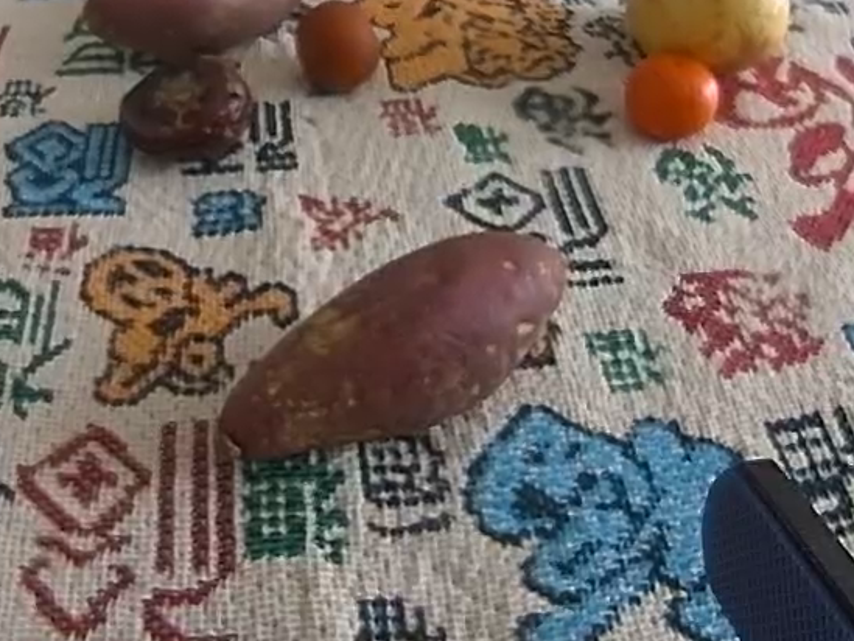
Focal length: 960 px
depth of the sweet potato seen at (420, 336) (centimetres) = 21.1
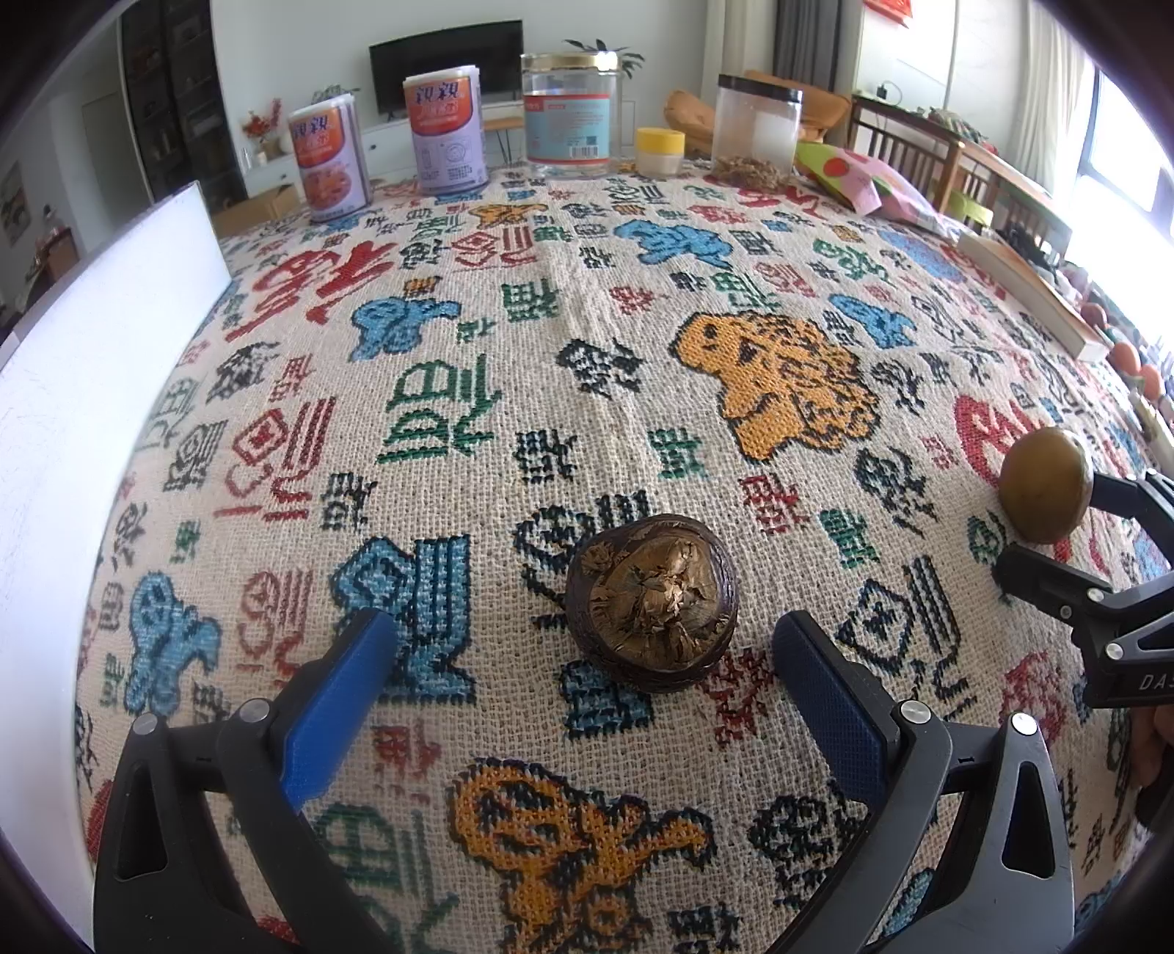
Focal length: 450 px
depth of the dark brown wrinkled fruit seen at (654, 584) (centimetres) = 8.9
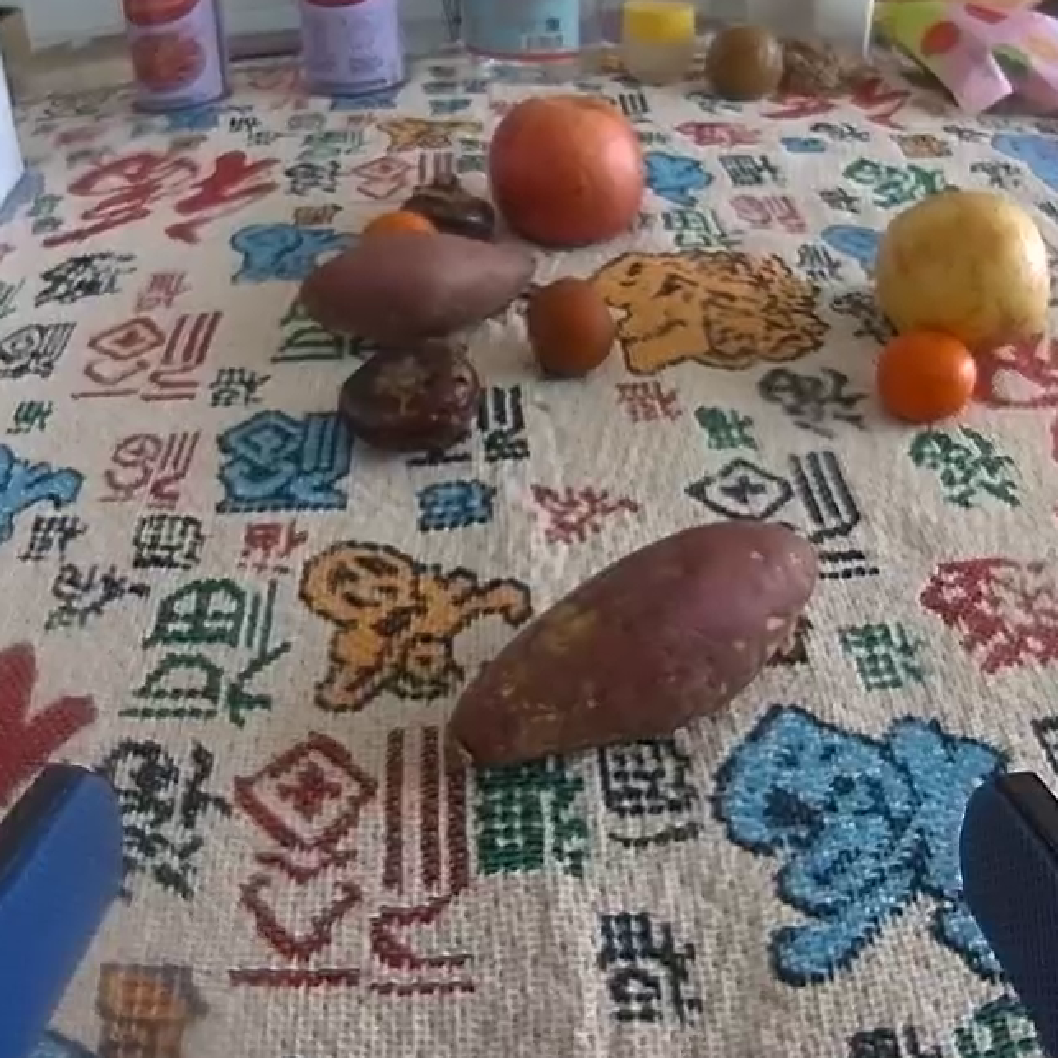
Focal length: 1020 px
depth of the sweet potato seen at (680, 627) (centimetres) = 21.0
